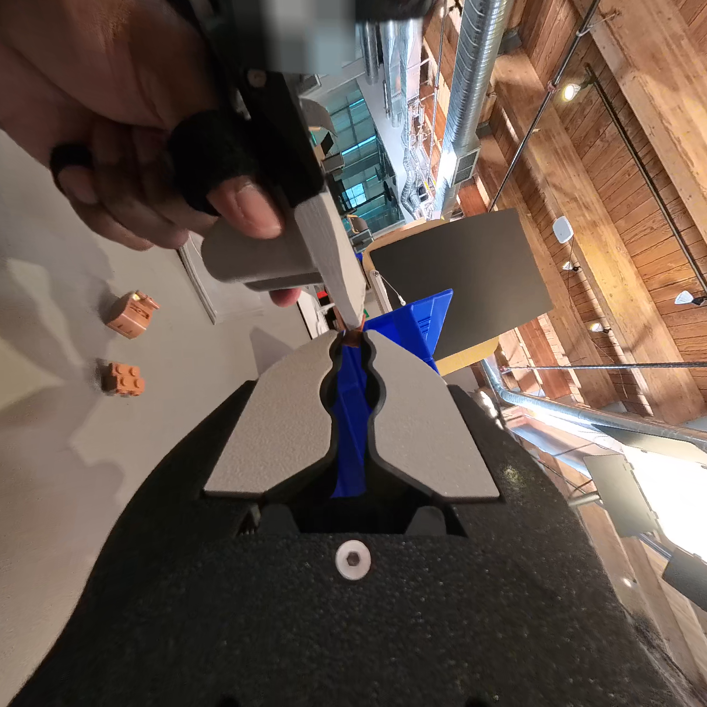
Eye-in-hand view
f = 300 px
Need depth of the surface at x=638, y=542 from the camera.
approx. 4467 millimeters

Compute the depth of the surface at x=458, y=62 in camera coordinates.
approx. 3054 millimeters

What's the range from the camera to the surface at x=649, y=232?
approx. 2709 millimeters

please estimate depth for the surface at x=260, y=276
approx. 123 millimeters

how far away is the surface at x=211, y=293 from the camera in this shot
approx. 292 millimeters

